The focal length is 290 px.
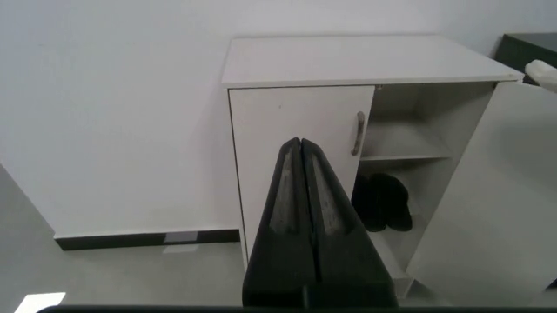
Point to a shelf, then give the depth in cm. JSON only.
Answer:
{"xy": [405, 156], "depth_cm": 65.1}

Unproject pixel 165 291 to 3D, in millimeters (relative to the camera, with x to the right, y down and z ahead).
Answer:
(-386, 451, 961)

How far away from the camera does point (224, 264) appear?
104.5 centimetres

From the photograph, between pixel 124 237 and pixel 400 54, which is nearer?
pixel 400 54

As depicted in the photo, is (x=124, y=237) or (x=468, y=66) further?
(x=124, y=237)

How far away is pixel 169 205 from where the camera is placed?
3.252 ft

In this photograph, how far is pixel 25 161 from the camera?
2.718 feet

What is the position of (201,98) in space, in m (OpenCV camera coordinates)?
(-0.208, -0.167, 0.765)

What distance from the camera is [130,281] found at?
98.5cm

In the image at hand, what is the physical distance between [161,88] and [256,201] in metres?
0.390

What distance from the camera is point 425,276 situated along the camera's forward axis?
838 millimetres

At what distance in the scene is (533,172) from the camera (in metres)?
0.540

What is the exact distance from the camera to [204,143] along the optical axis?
0.848m

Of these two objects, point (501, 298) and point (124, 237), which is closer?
point (501, 298)

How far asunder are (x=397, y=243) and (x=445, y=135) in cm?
40.1

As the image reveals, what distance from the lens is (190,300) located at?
0.908 metres

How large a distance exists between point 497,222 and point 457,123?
9.34 inches

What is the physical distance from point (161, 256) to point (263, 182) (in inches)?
26.91
